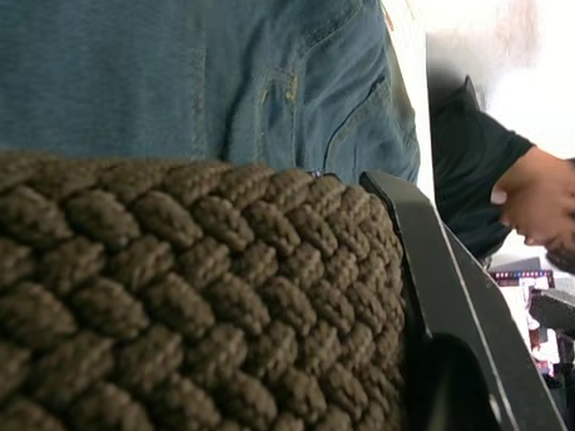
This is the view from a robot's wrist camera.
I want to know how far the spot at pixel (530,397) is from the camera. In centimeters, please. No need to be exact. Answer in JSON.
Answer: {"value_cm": 6}
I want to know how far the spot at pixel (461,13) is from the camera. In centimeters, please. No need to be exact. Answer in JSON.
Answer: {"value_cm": 79}
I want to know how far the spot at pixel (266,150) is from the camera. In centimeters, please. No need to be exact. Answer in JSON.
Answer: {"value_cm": 24}
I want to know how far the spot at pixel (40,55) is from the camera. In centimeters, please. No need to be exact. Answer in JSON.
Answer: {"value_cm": 14}
